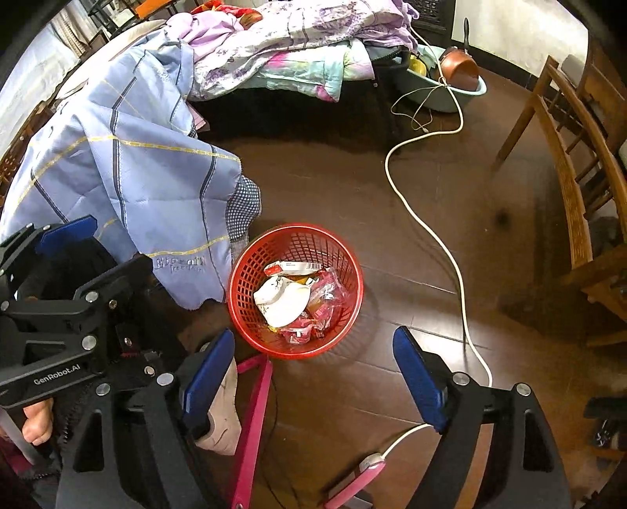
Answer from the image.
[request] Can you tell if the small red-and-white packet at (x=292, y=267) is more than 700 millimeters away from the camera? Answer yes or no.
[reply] No.
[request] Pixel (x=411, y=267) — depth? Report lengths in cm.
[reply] Approximately 51.1 centimeters.
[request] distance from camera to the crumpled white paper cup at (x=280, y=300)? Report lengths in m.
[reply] Approximately 0.387 meters.
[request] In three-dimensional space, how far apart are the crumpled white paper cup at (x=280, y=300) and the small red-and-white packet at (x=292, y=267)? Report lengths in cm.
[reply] Approximately 6.6 centimeters.
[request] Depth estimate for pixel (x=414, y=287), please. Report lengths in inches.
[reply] Approximately 19.6 inches.
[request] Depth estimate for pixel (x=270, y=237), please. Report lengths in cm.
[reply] Approximately 39.0 centimeters.
